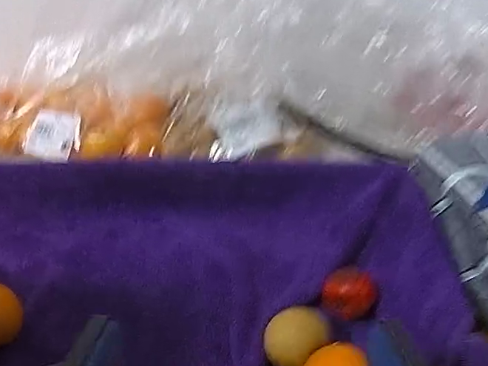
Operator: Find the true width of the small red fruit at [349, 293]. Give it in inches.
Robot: 1.0 inches
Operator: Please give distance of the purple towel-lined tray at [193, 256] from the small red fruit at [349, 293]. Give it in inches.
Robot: 3.5 inches
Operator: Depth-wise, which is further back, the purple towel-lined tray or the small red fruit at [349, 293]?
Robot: the purple towel-lined tray
